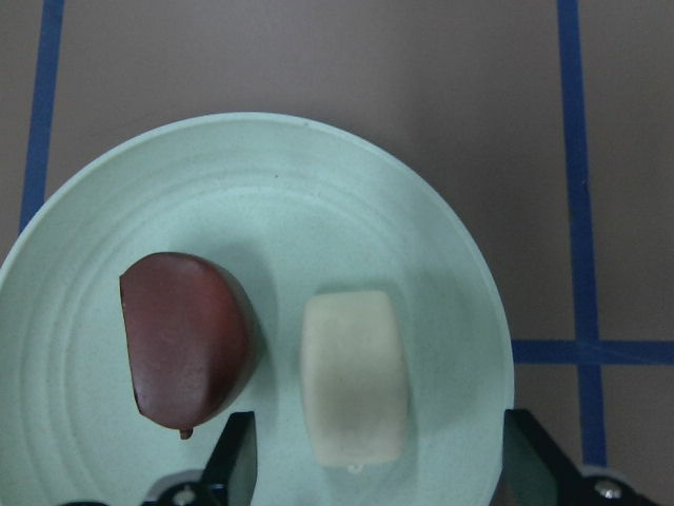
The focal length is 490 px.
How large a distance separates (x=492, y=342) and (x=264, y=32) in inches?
6.62

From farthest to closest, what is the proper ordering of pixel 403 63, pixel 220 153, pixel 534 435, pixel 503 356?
1. pixel 403 63
2. pixel 220 153
3. pixel 503 356
4. pixel 534 435

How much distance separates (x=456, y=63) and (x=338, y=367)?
5.74 inches

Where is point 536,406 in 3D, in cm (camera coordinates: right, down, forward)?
(8.1, 6.4, 20.2)

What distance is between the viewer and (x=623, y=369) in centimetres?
20.3

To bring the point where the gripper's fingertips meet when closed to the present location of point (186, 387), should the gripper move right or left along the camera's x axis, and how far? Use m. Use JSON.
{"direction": "left", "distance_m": 0.064}

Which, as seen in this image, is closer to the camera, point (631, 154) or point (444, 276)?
point (444, 276)

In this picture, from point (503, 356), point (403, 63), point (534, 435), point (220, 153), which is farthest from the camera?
point (403, 63)

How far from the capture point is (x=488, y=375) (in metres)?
0.183

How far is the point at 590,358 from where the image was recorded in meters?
0.204

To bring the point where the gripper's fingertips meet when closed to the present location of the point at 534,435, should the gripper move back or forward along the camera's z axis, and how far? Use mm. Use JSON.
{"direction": "back", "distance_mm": 30}

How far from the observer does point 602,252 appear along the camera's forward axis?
0.210 m

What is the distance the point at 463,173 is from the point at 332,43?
8.4 cm

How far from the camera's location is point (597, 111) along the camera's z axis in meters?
0.218

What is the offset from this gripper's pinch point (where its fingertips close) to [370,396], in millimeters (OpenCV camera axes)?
(-2, -8, 10)

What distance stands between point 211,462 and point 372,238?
4.42 inches

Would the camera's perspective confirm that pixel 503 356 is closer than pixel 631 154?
Yes

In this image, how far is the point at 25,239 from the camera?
7.25 inches

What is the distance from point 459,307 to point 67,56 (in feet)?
0.679

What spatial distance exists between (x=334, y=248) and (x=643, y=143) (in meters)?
0.146

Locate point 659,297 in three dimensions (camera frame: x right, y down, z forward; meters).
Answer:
(0.136, 0.020, 0.207)

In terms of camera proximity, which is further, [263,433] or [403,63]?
[403,63]

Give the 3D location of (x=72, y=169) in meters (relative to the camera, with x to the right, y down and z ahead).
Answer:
(-0.119, -0.037, 0.215)

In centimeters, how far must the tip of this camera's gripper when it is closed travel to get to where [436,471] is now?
4.6

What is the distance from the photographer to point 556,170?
215 mm

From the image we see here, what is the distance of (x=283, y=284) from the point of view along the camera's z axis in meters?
0.205

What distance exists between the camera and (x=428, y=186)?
18.7 centimetres
